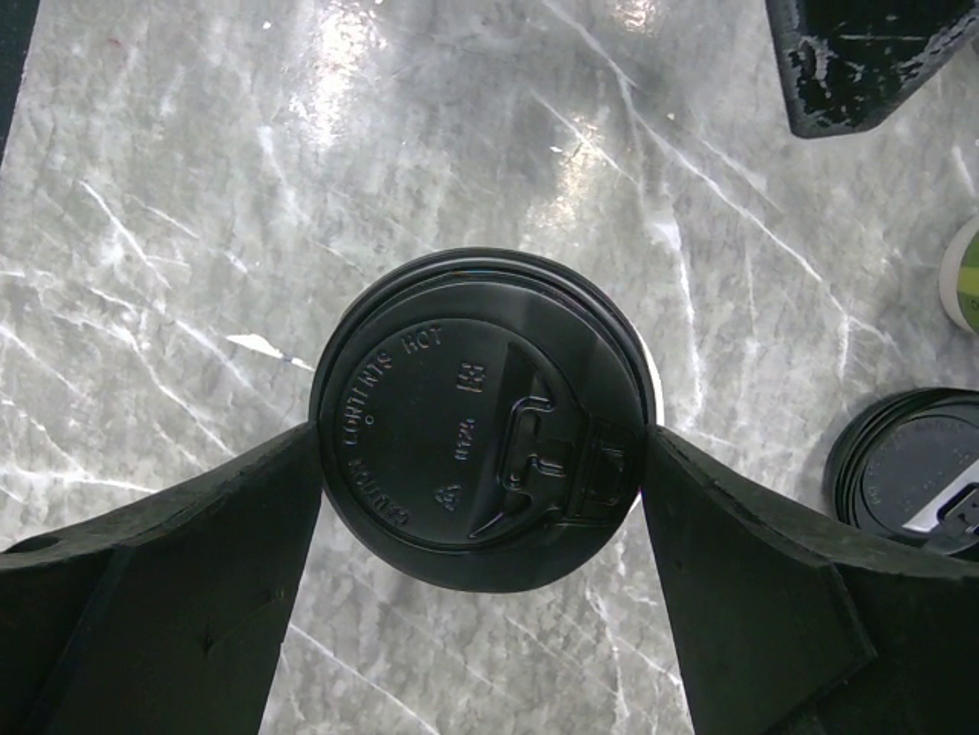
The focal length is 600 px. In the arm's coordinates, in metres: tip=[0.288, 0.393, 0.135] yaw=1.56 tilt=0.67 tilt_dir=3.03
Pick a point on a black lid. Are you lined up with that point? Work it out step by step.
Black lid: pixel (484, 406)
Going straight down, the gripper lands at: (479, 438)
Error right in the image ≈ 0.001 m
Error up in the image ≈ 0.009 m
Image right, in the arm's axes = (cos(yaw), sin(yaw)) = (cos(1.56), sin(1.56)) = (0.011, 1.000)
Image up, in the arm's axes = (-sin(yaw), cos(yaw)) = (-1.000, 0.011)
Move = error right · image right + error up · image up = 0.001 · (0.011, 1.000) + 0.009 · (-1.000, 0.011) = (-0.009, 0.001) m
New position = tip + move = (0.288, 0.393) + (-0.009, 0.001) = (0.279, 0.394) m
Length of the move = √((-0.009)² + 0.001²) = 0.009 m
Lined up (within 0.02 m)? 0.009 < 0.02, so yes
